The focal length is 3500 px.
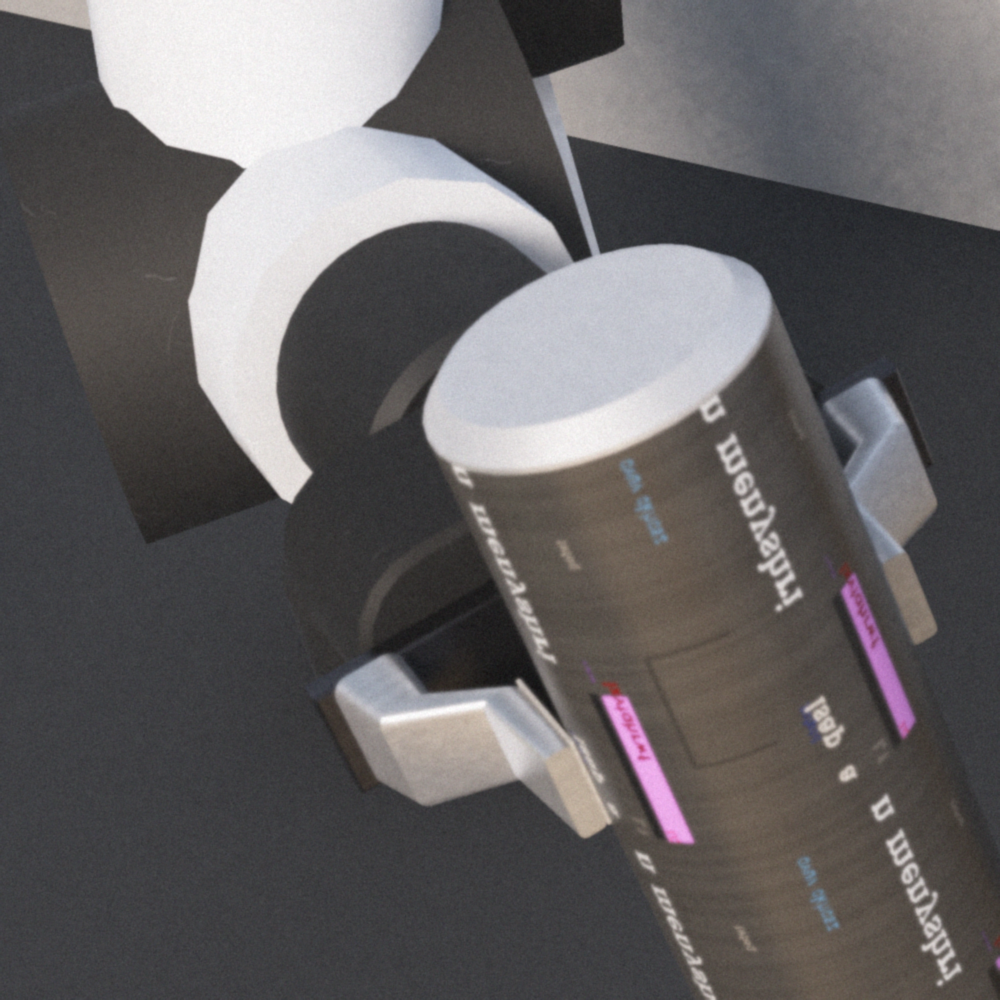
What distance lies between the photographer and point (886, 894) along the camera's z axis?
52.0 centimetres

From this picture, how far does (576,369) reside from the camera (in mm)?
490

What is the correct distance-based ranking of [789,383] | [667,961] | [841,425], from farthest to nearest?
[667,961]
[841,425]
[789,383]

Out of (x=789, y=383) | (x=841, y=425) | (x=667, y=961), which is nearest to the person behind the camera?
(x=789, y=383)

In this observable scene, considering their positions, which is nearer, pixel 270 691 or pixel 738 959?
pixel 738 959

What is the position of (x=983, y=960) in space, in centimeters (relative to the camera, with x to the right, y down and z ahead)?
(7.4, 7.0, 53.5)

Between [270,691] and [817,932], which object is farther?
[270,691]

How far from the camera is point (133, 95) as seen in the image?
685 millimetres

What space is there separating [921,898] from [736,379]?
0.092 metres

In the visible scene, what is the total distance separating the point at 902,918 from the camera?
522 mm

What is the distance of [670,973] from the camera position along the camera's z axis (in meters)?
0.752

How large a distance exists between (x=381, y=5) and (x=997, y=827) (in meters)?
0.231

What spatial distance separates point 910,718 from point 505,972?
0.267 metres

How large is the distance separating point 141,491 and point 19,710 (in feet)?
0.762

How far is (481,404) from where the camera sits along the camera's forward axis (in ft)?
1.614

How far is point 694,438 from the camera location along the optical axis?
0.479 meters

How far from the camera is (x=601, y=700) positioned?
0.504 meters

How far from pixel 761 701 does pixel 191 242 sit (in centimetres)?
21.6

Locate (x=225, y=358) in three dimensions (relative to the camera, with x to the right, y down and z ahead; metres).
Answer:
(-0.051, -0.026, 0.655)

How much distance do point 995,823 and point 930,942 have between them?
24.4 cm

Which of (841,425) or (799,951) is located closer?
(799,951)

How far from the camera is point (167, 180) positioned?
0.677 metres

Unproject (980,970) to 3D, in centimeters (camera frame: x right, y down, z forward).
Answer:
(7.3, 7.2, 53.4)
